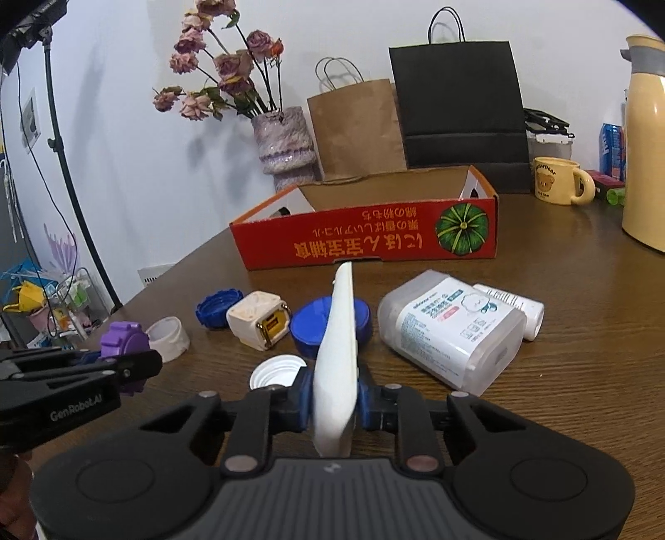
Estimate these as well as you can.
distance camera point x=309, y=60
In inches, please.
23.5
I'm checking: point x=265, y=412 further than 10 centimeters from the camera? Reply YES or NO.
NO
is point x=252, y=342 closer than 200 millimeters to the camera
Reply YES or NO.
NO
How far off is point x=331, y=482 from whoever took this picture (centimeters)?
5.1
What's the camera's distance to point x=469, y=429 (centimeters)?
6.7
